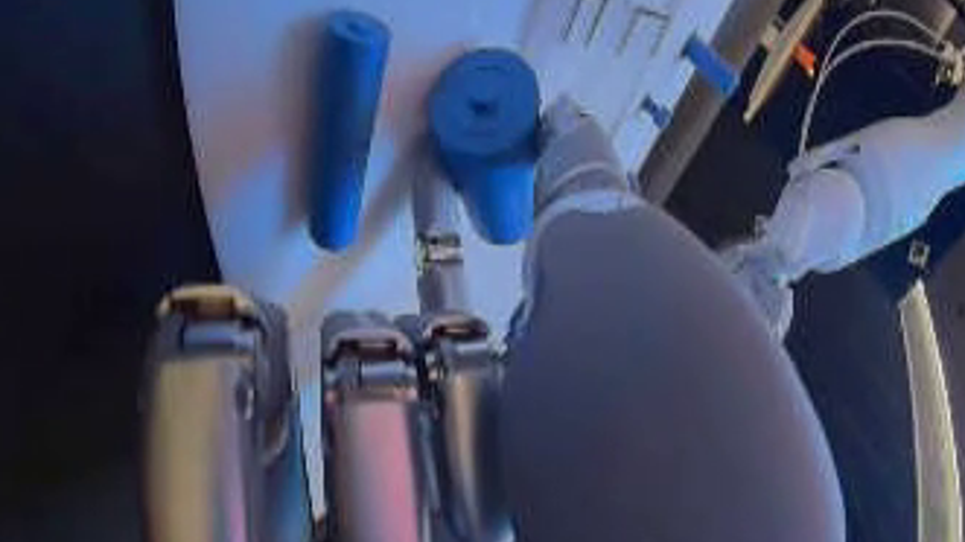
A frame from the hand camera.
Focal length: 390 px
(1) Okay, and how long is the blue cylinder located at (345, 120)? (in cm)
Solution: 5.1 centimetres.
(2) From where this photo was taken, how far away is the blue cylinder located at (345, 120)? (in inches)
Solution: 3.2 inches.
